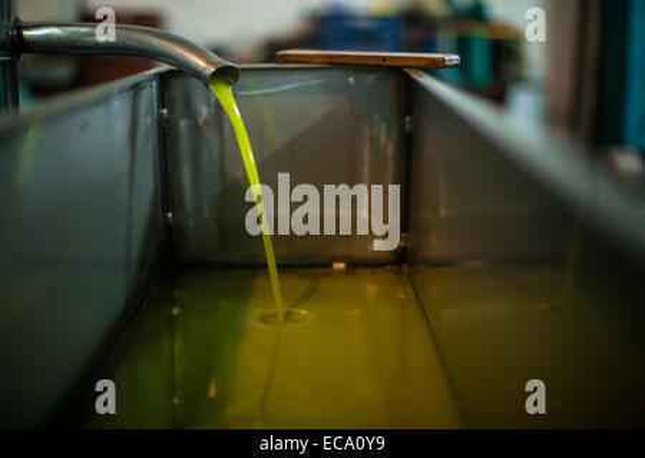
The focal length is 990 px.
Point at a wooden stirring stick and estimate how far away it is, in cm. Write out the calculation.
Pixel: (370, 59)
Edge pixels: (275, 55), (459, 62)
Span in the image = √((459 - 275)² + (62 - 55)²) = 184 px
Physical span ≈ 22.4 cm
Depth = focal length × physical span / span in the image = 990 × 22.4 / 184 = 120.5 cm
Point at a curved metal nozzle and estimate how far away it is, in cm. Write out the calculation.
Pixel: (123, 46)
Edge pixels: (15, 32), (238, 69)
Span in the image = √((238 - 15)² + (69 - 32)²) = 226 px
Physical span ≈ 25.1 cm
Depth = focal length × physical span / span in the image = 990 × 25.1 / 226 = 110.0 cm
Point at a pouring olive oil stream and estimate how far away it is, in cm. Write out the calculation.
Pixel: (254, 181)
Edge pixels: (220, 78), (283, 318)
Span in the image = √((283 - 220)² + (318 - 78)²) = 248 px
Physical span ≈ 28.7 cm
Depth = focal length × physical span / span in the image = 990 × 28.7 / 248 = 114.6 cm
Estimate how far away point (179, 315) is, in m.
1.152
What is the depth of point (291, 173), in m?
1.261
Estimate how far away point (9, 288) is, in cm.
79.9
